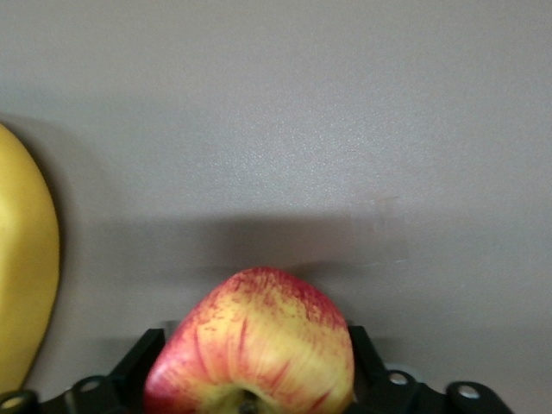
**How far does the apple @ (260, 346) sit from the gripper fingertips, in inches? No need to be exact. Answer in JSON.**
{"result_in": 3}

